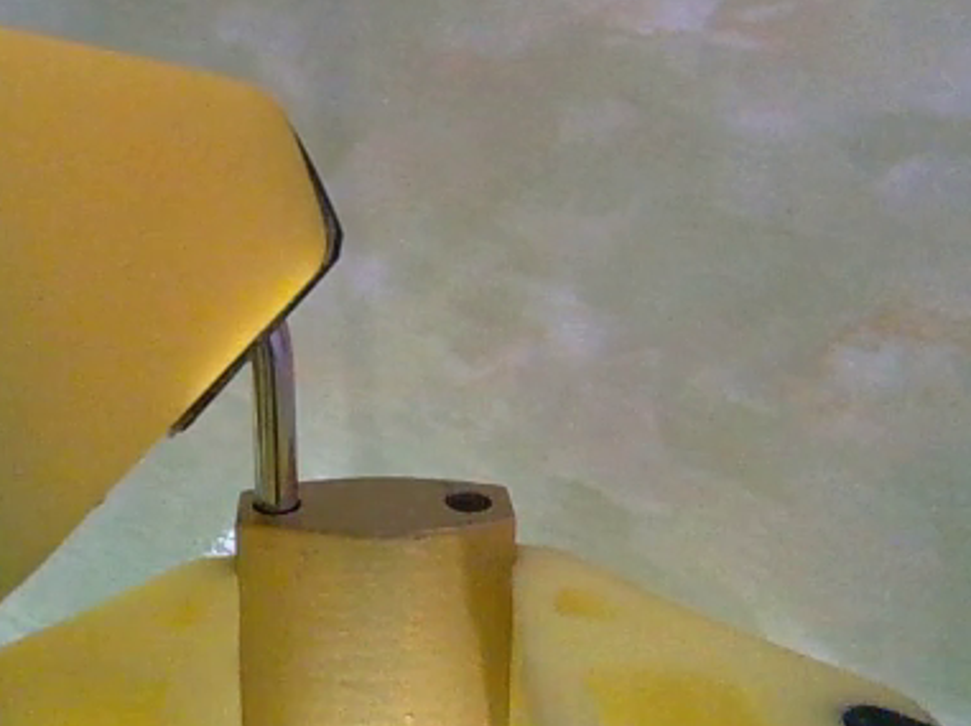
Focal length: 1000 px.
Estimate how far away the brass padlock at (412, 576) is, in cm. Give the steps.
Physical size ~ 2.3 cm
Edge pixels: (238, 576), (510, 576)
Size in the image = 510 - 238 = 272 px
Depth = focal length * physical size / size in the image = 1000 * 2.3 / 272 = 8.5 cm
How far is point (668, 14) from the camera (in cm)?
11.4
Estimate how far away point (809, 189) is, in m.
0.108
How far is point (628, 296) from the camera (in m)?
0.117
